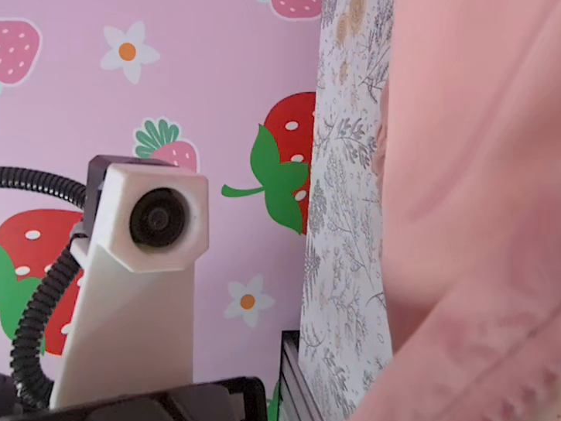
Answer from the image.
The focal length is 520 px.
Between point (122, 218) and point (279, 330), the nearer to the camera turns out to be point (122, 218).
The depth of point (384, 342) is 37.6 centimetres.
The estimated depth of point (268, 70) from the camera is 60.9 centimetres.
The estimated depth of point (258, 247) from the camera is 65.4 centimetres.
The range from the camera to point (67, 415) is 15.4 centimetres.
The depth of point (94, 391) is 16.8 centimetres.
